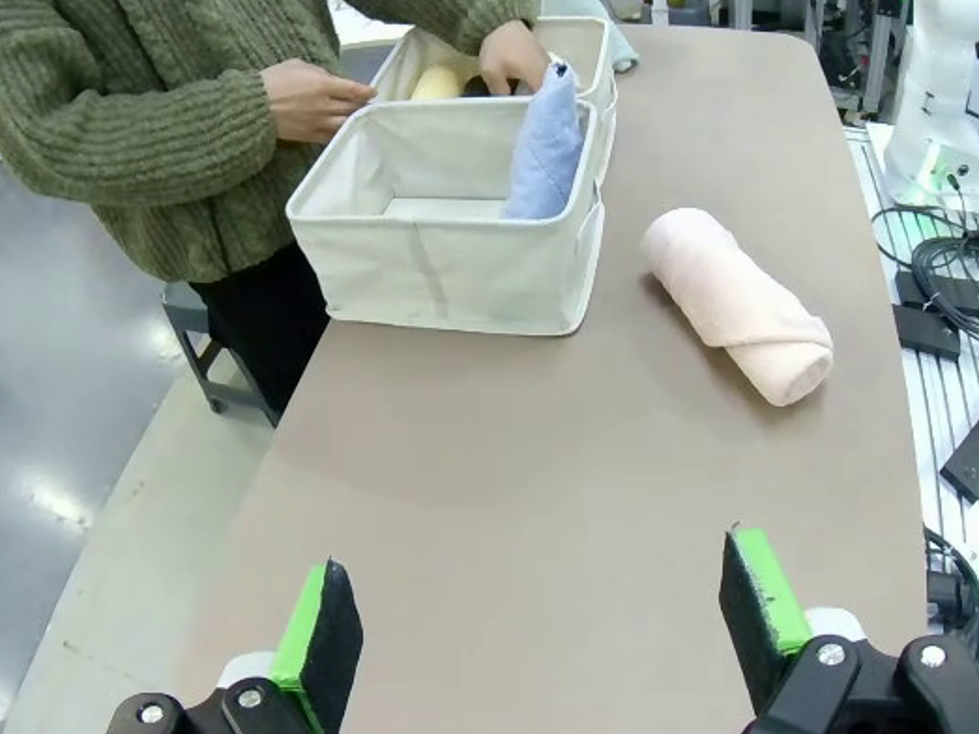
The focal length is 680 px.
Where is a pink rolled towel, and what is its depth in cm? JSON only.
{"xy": [742, 296], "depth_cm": 55.3}
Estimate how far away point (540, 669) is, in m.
0.465
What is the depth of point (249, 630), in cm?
51.8
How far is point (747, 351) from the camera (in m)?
0.545
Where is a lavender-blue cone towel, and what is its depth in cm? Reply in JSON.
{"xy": [545, 146], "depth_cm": 62.2}
